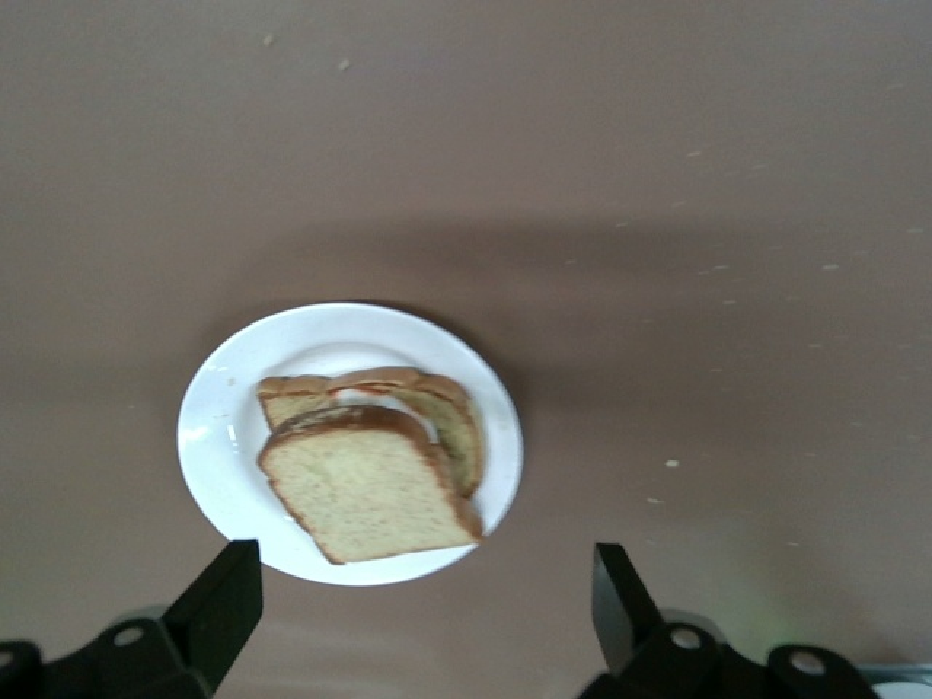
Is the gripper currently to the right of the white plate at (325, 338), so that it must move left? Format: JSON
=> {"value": true}
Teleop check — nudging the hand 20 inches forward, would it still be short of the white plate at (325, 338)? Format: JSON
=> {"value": false}
